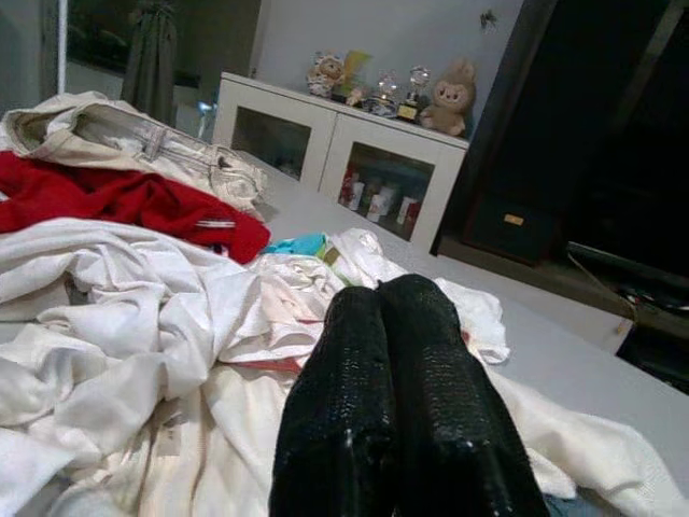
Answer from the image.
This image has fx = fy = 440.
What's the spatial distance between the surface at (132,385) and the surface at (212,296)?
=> 9.2 cm.
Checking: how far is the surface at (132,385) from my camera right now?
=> 25.5 cm.
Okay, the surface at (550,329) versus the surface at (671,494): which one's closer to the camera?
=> The surface at (671,494).
